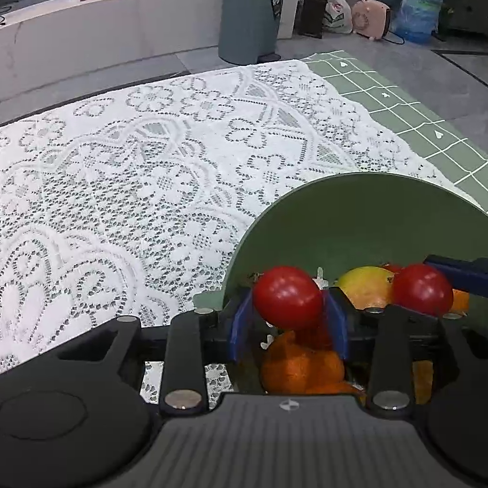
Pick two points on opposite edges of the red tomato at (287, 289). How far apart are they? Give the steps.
Real size: about 2.8 cm
Edges: (287, 266), (287, 330)
Apparent size = 330 - 266 = 64 px
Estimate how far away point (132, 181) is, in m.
0.296
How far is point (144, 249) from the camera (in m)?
0.251
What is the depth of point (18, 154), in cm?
29.7
